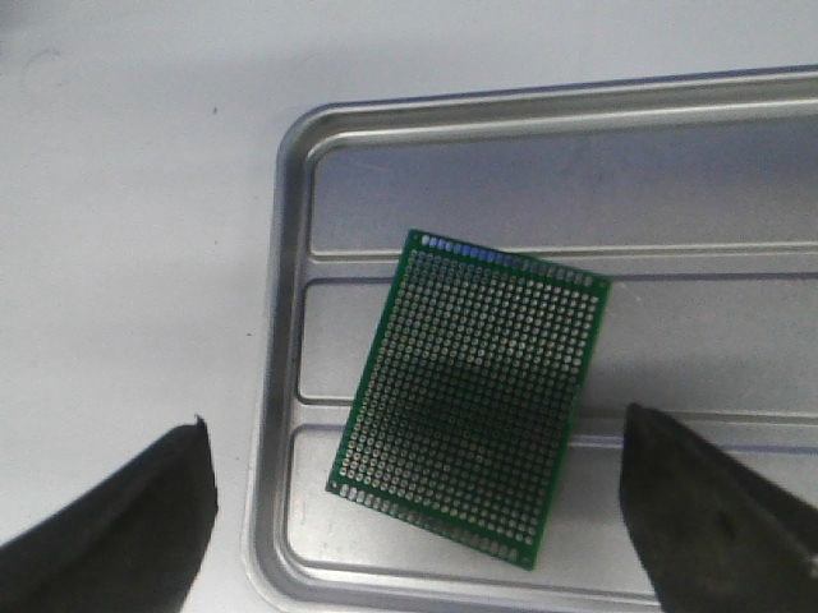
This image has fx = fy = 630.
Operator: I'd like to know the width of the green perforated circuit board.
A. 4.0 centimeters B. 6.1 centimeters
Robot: B
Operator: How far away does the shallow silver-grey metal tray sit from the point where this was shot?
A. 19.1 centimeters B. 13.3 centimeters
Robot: A
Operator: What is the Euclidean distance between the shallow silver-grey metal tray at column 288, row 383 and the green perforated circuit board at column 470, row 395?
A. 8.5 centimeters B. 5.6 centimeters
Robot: B
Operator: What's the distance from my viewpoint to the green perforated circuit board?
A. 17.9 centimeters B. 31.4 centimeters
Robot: A
